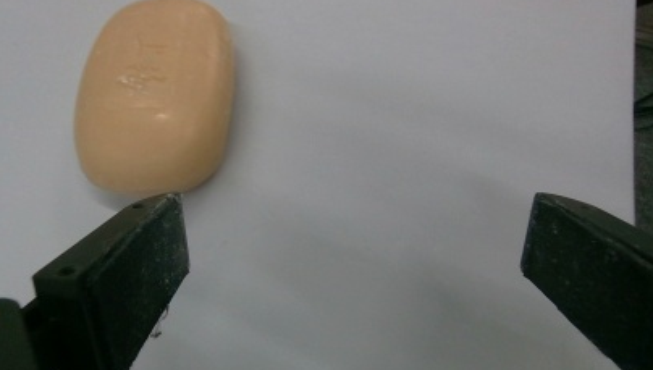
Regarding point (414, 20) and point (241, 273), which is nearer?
point (241, 273)

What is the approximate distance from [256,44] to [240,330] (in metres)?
0.12

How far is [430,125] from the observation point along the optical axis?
142mm

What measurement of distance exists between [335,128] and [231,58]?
5.0 cm

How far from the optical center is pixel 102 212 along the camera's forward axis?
129 mm

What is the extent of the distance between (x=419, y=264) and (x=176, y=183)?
0.288 ft

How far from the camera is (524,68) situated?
0.502ft

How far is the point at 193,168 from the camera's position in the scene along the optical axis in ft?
0.40

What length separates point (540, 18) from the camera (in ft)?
0.54

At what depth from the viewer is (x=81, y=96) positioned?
121mm

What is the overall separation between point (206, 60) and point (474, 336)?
0.13 metres

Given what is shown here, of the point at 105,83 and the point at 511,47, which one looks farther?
the point at 511,47

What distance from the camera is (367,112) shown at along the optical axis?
146 millimetres

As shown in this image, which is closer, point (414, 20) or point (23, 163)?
point (23, 163)

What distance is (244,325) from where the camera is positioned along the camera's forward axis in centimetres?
11.4

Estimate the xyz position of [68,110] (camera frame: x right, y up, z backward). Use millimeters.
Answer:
(-110, 32, -149)

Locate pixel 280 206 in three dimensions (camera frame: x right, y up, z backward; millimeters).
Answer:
(-17, -8, -130)

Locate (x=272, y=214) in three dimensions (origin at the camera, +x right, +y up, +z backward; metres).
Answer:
(-0.020, -0.011, -0.129)

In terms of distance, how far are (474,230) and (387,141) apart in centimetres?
4.6

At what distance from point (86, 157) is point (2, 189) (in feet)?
0.16

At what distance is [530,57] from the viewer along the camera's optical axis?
0.510 feet
